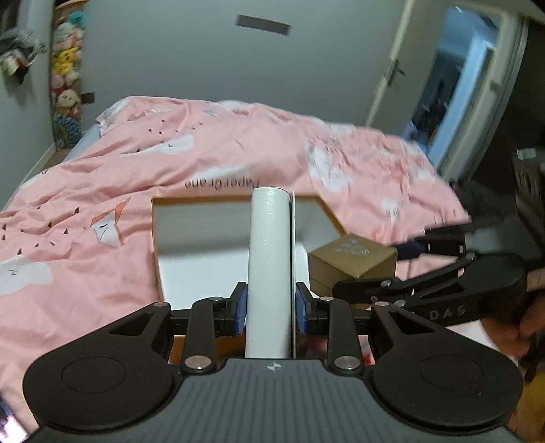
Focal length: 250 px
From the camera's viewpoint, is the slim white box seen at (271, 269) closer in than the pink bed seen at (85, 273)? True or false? True
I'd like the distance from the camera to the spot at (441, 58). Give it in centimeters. 312.0
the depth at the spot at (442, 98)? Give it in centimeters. 339.5
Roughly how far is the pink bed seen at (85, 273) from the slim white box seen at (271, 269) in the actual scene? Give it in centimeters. 33.5
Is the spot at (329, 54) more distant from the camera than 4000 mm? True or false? False
